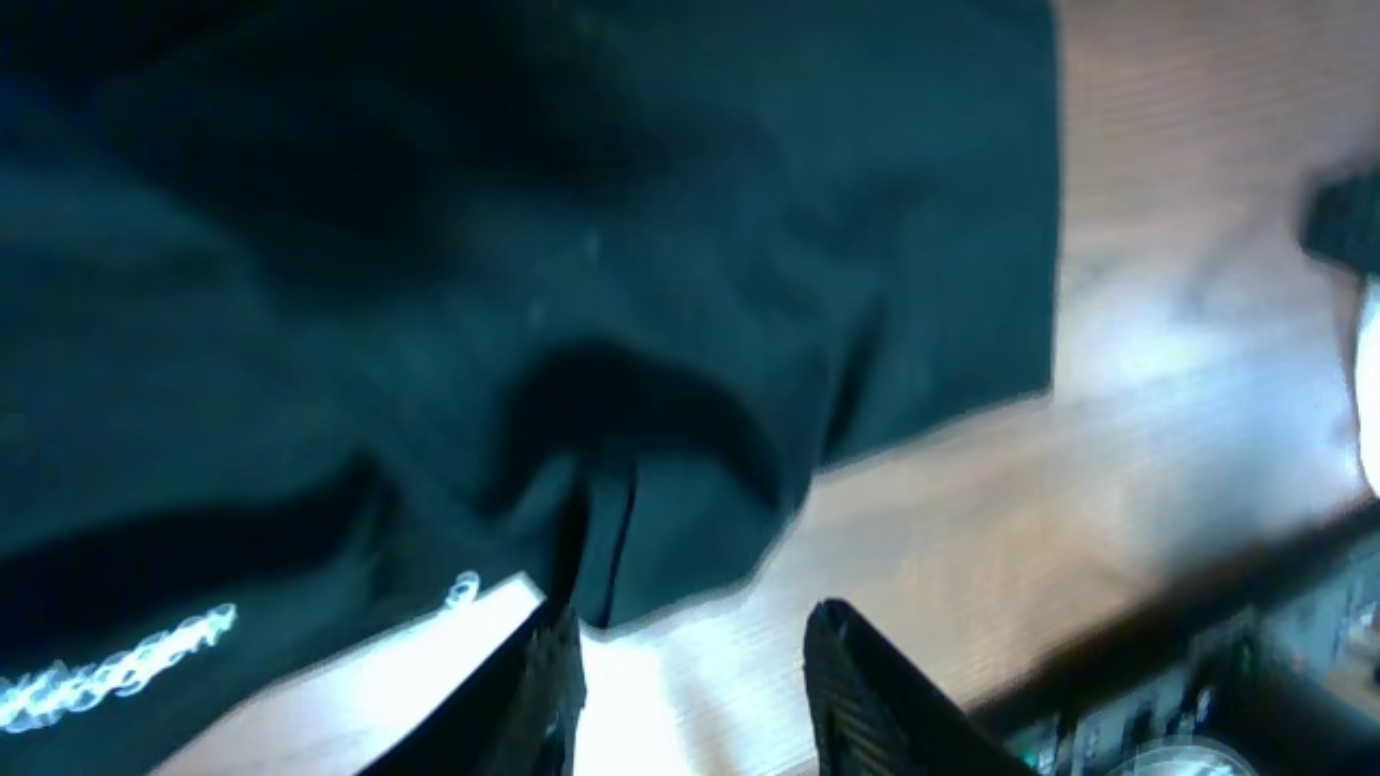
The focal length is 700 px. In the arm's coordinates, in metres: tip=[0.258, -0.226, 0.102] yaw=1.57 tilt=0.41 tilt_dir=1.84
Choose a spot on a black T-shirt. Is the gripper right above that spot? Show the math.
Black T-shirt: pixel (486, 276)
Going straight down, the gripper lands at: (547, 401)
Offset right in the image ≈ -0.012 m
Offset up in the image ≈ 0.032 m
Image right, in the arm's axes = (cos(yaw), sin(yaw)) = (cos(1.57), sin(1.57)) = (0.001, 1.000)
Image up, in the arm's axes = (-sin(yaw), cos(yaw)) = (-1.000, 0.001)
Move = offset right × image right + offset up × image up = -0.012 × (0.001, 1.000) + 0.032 × (-1.000, 0.001) = (-0.032, -0.012) m
Goal = tip + move = (0.258, -0.226) + (-0.032, -0.012) = (0.226, -0.238) m
Length of the move = √((-0.032)² + (-0.012)²) = 0.034 m
Lined up (within 0.02 m)? 0.034 ≥ 0.02, so no
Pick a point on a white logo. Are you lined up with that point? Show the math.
White logo: pixel (65, 690)
Going straight down, the gripper lands at: (547, 401)
Offset right in the image ≈ -0.105 m
Offset up in the image ≈ -0.045 m
Image right, in the arm's axes = (cos(yaw), sin(yaw)) = (cos(1.57), sin(1.57)) = (0.001, 1.000)
Image up, in the arm's axes = (-sin(yaw), cos(yaw)) = (-1.000, 0.001)
Move = offset right × image right + offset up × image up = -0.105 × (0.001, 1.000) + (-0.045) × (-1.000, 0.001) = (0.045, -0.105) m
Goal = tip + move = (0.258, -0.226) + (0.045, -0.105) = (0.303, -0.331) m
Length of the move = √(0.045² + (-0.105)²) = 0.114 m
Lined up (within 0.02 m)? 0.114 ≥ 0.02, so no
